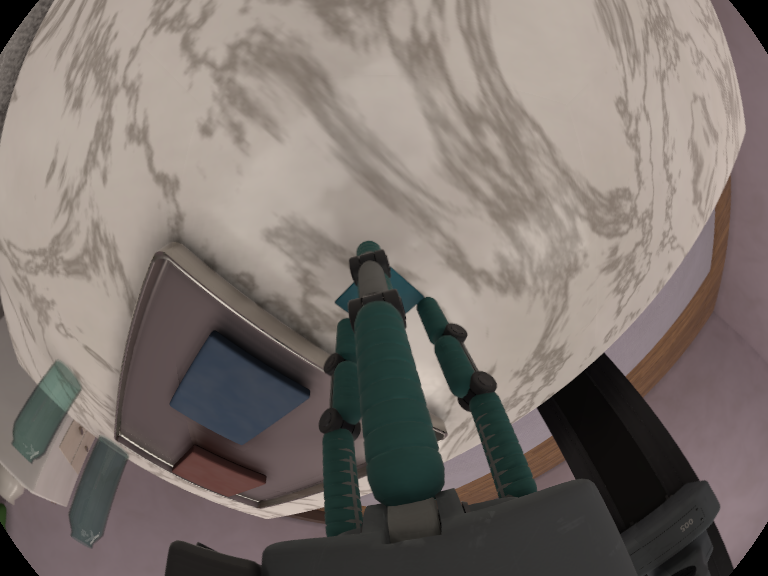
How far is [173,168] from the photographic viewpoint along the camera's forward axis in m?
0.164

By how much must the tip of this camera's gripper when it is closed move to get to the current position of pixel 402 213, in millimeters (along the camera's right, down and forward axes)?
(15, -72, 37)

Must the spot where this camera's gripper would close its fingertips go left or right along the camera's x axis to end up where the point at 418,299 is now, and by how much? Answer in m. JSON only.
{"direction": "right", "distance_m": 0.025}

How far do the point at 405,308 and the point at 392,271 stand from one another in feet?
0.102

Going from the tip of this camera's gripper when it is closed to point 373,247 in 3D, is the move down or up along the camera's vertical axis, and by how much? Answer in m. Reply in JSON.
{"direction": "up", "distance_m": 0.035}

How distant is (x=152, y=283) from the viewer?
7.67 inches

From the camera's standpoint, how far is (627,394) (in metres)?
0.454

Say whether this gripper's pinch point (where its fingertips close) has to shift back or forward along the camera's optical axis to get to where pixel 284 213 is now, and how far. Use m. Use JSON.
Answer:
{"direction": "forward", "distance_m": 0.025}

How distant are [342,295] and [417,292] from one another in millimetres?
51

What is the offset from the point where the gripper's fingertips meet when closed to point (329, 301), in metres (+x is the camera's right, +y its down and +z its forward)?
(-0.050, 0.000, 0.070)

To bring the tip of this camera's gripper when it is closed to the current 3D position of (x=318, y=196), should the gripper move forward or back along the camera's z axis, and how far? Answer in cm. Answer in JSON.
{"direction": "forward", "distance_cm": 2.3}

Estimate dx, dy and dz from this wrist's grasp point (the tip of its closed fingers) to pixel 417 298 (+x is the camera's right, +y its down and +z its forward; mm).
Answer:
(24, -5, 13)

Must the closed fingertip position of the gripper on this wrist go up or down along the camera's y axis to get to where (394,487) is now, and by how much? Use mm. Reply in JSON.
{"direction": "down", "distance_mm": 23}

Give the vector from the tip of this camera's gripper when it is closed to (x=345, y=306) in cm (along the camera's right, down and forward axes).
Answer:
(-2.6, 0.1, 1.0)

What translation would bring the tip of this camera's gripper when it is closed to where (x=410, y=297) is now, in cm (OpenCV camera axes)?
(1.9, -0.6, 1.2)

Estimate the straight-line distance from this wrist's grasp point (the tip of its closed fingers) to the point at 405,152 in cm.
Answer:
11.8

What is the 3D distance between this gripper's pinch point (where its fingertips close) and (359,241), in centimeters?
7.1

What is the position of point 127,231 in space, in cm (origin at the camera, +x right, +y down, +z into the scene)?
(-25.5, -5.6, 17.9)

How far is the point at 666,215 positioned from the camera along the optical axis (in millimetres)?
241
